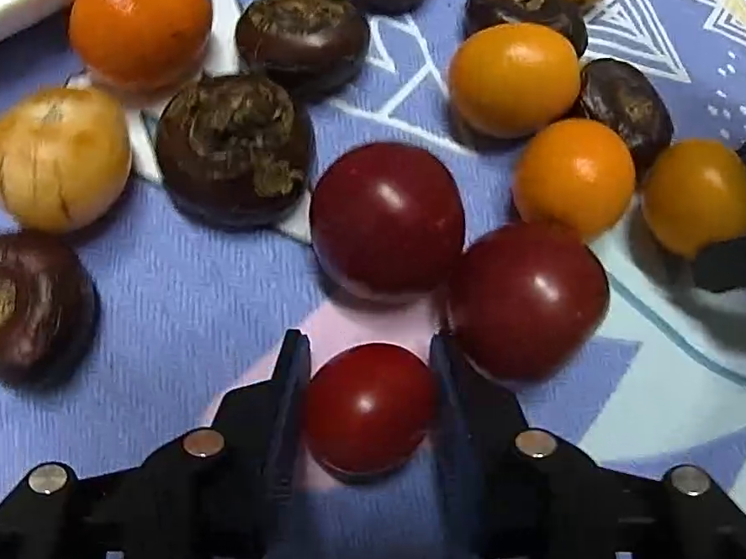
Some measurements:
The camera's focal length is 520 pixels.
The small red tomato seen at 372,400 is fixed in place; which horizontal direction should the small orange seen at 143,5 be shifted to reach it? Right.
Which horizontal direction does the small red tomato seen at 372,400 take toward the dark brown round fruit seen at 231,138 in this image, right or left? Left.
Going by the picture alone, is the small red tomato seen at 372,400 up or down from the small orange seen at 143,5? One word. Down.
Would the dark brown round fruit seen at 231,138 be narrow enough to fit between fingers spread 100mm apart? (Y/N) Y.
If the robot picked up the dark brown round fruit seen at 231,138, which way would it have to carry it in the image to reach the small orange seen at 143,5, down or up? Up.
